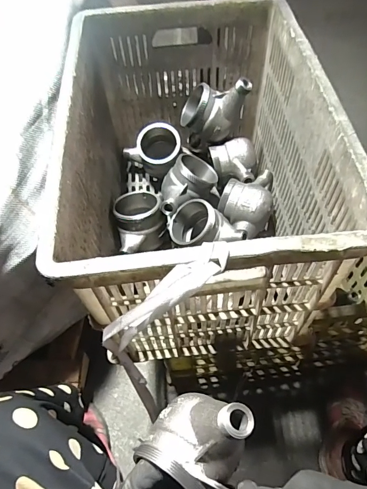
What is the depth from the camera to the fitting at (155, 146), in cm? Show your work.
Edge pixels: (171, 125), (142, 166)
Physical span across the view: about 10.0 cm
Span in the image = sqrt((171 - 142)^2 + (166 - 125)^2) = 50 px
Focal length: about 350 px
Distance = focal length * physical span / span in the image = 350 * 10.0 / 50 = 70.0 cm
